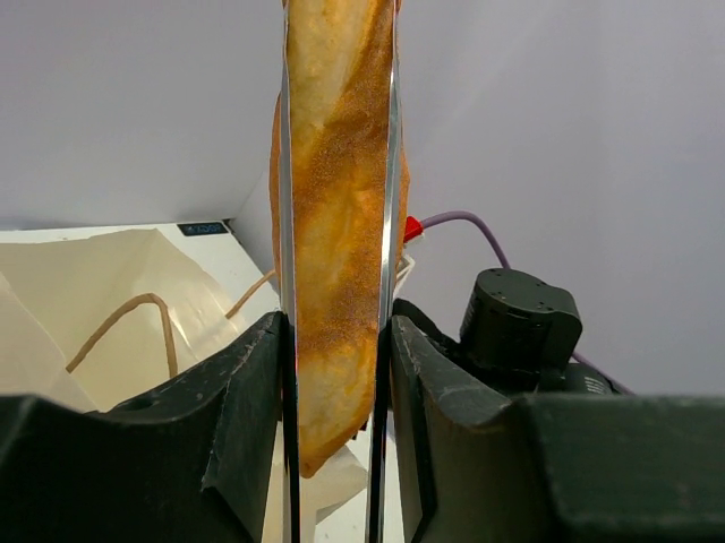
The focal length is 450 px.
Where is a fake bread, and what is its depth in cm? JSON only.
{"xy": [338, 39], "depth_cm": 12.8}
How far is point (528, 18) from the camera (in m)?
0.621
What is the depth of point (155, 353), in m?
0.396
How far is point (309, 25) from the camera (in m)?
0.127
